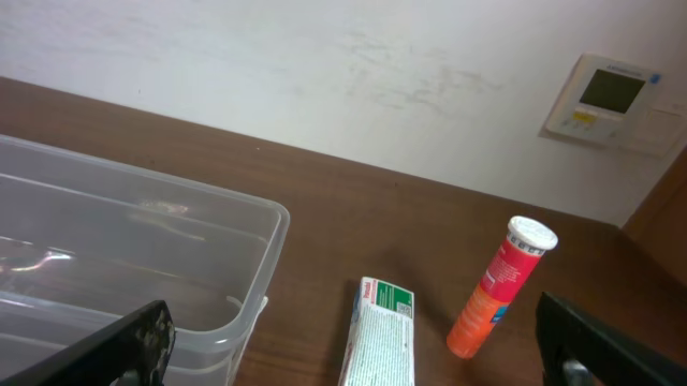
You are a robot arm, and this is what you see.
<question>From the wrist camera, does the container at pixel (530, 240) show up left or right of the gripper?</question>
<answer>Right</answer>
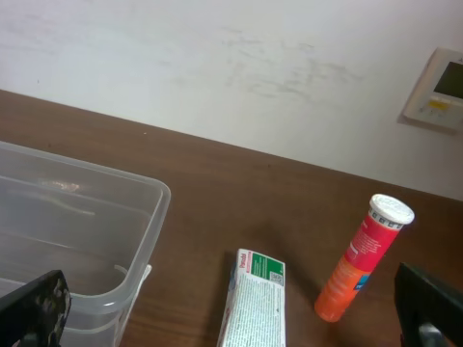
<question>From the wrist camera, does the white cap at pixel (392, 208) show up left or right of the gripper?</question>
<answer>Right</answer>
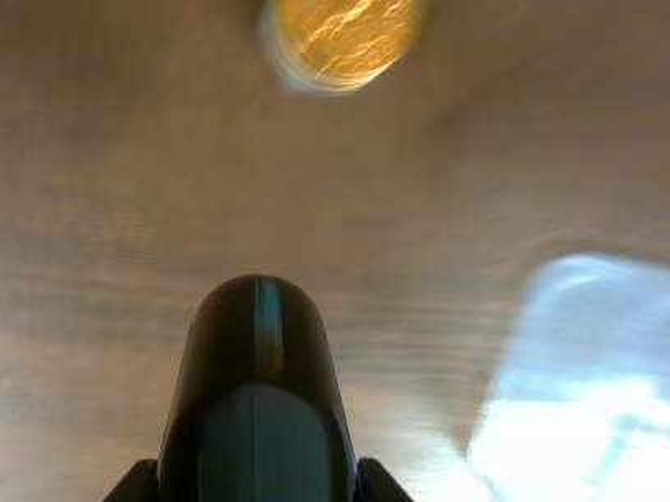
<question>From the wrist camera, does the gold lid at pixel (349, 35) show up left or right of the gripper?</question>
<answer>Right</answer>
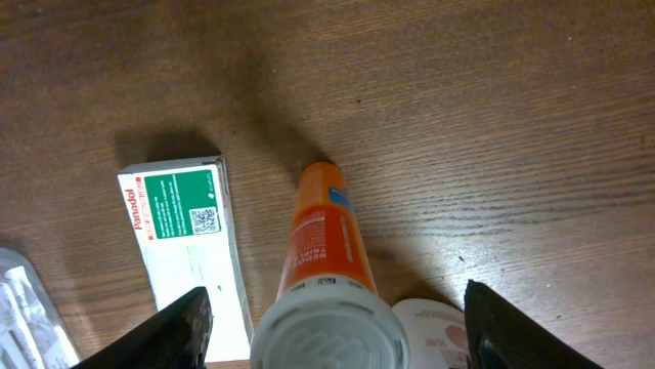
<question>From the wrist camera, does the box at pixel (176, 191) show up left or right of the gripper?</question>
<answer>Left</answer>
